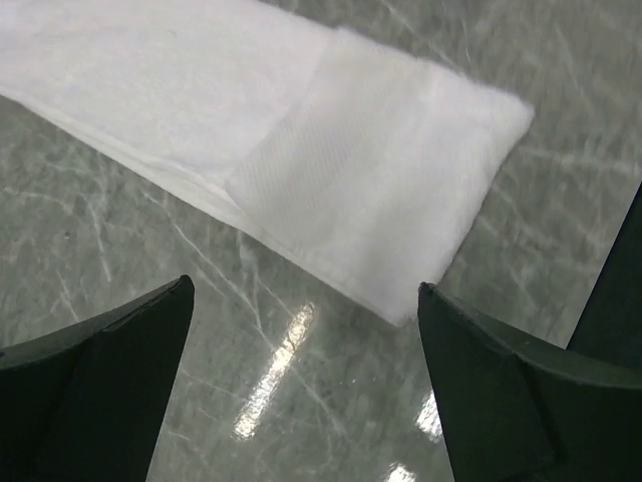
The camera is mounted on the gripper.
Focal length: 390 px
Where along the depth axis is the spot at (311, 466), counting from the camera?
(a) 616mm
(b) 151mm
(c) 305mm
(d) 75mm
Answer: (c)
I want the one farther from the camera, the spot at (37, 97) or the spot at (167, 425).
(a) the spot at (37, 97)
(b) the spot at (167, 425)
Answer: (a)
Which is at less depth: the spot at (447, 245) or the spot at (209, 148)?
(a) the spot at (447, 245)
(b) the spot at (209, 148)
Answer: (a)
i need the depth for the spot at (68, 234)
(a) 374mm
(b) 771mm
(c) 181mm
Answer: (a)
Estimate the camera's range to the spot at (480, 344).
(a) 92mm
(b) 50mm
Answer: (a)
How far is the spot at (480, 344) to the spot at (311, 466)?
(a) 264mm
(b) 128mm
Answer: (a)
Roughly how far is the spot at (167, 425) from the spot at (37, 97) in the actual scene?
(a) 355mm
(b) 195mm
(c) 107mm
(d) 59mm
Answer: (a)
